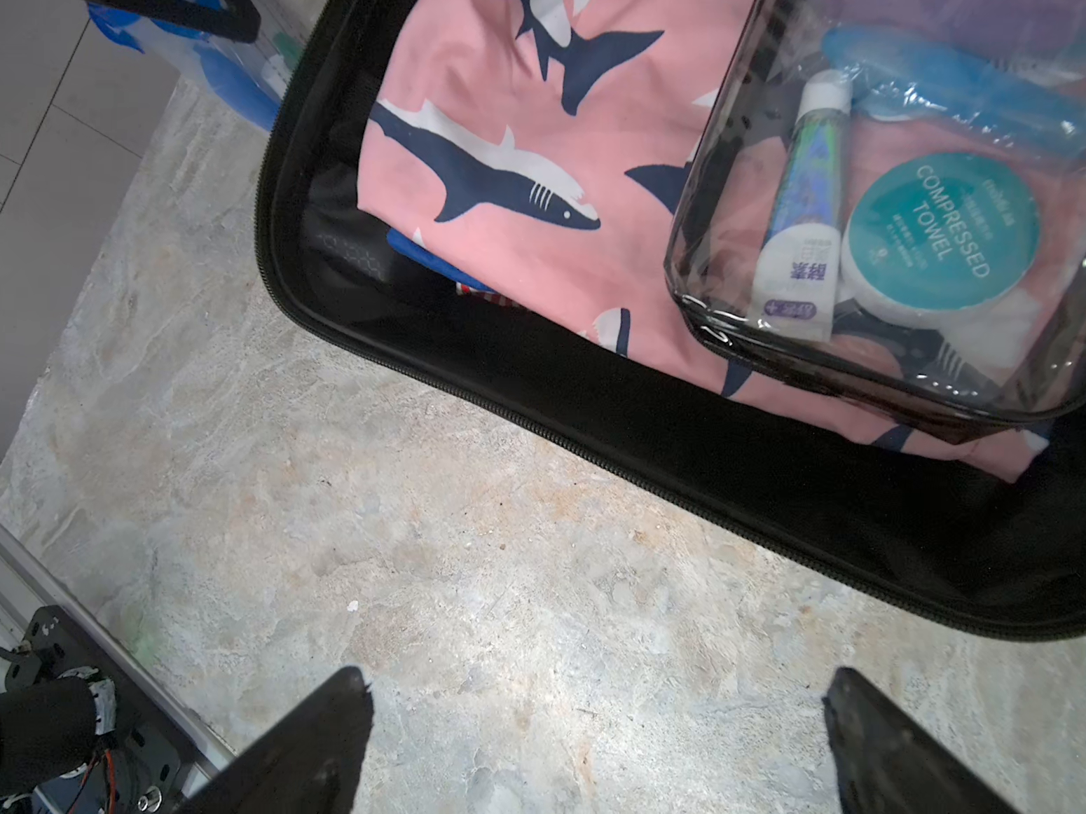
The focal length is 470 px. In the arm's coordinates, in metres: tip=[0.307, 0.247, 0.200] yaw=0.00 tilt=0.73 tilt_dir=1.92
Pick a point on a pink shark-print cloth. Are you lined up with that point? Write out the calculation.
Pink shark-print cloth: at (537, 123)
Going straight down, the gripper lands at: (675, 588)
Offset right in the image ≈ -0.046 m
Offset up in the image ≈ 0.210 m
Image right, in the arm's axes = (cos(yaw), sin(yaw)) = (cos(0.00), sin(0.00)) = (1.000, 0.000)
Image up, in the arm's axes = (-sin(yaw), cos(yaw)) = (0.000, 1.000)
Move = offset right · image right + offset up · image up = -0.046 · (1.000, 0.000) + 0.210 · (0.000, 1.000) = (-0.046, 0.210) m
New position = tip + move = (0.307, 0.247) + (-0.046, 0.210) = (0.261, 0.457) m
Length of the move = √((-0.046)² + 0.210²) = 0.215 m
Lined up (within 0.02 m)? 0.215 ≥ 0.02, so no
